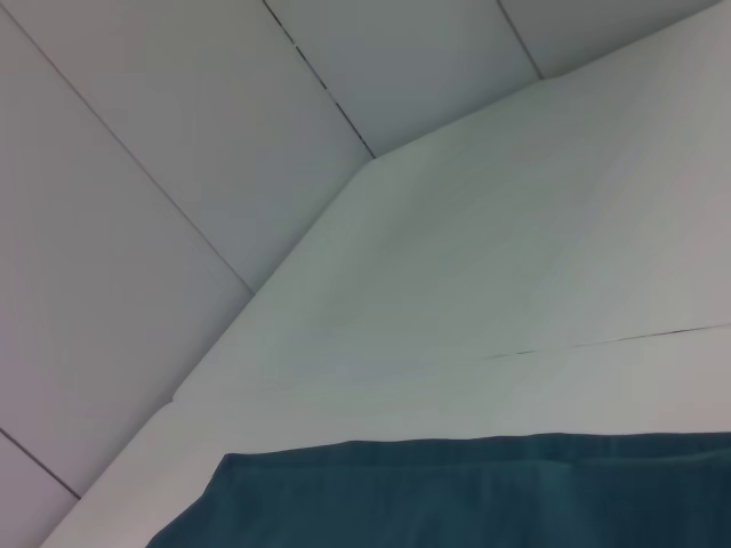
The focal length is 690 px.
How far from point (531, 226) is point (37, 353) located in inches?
24.68

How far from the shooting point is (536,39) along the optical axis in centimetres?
100.1

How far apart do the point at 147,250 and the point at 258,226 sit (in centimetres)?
19.5

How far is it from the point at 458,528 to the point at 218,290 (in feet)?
2.349

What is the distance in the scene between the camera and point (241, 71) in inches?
44.60

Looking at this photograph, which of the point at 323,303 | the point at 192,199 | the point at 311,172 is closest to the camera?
the point at 323,303

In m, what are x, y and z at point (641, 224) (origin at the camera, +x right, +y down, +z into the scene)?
(0.219, -0.043, 0.566)

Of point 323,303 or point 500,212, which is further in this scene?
point 323,303

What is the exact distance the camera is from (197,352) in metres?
1.024

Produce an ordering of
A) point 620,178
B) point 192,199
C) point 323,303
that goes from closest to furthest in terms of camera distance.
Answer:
1. point 620,178
2. point 323,303
3. point 192,199

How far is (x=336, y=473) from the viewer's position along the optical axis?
0.543 meters

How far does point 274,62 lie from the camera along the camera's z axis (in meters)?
1.181

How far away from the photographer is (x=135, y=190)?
98.8 centimetres

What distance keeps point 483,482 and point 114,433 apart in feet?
2.134

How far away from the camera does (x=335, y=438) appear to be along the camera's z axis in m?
0.597

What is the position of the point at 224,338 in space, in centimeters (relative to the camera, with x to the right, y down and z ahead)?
(-21.6, 8.9, 101.3)

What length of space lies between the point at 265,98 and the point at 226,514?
765 millimetres

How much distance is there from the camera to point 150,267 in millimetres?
991

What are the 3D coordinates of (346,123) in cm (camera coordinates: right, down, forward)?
(-4.7, -28.3, 127.5)

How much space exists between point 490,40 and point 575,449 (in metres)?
0.774

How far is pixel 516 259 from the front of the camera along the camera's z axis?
649 mm

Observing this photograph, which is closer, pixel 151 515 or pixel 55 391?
pixel 151 515

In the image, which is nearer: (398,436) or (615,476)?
(615,476)
